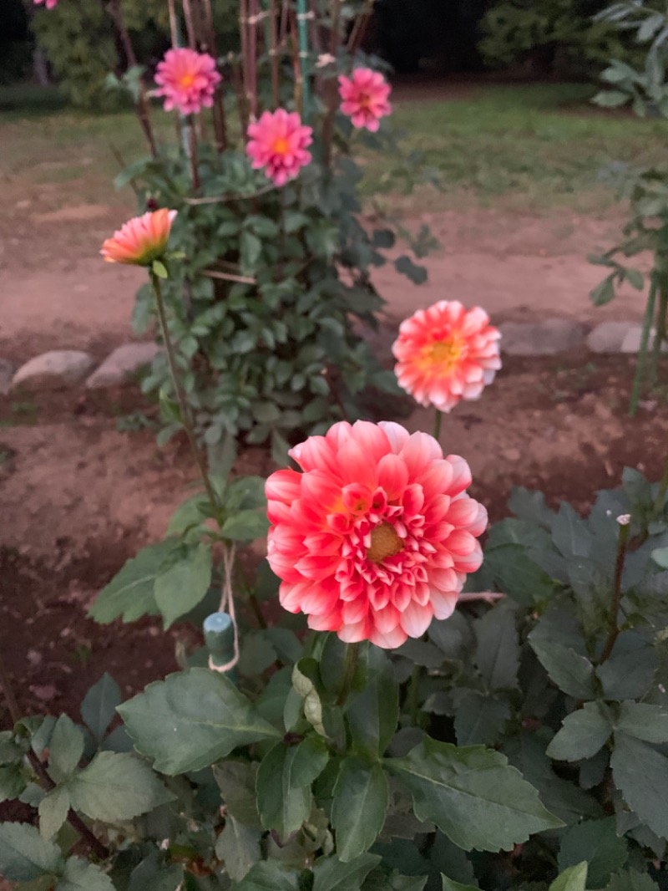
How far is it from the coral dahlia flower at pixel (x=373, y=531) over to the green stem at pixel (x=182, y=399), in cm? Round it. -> 25
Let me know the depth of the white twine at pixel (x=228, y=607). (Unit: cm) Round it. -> 78
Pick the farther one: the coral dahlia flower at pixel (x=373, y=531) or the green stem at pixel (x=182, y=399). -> green stem
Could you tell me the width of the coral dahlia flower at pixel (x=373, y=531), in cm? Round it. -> 11
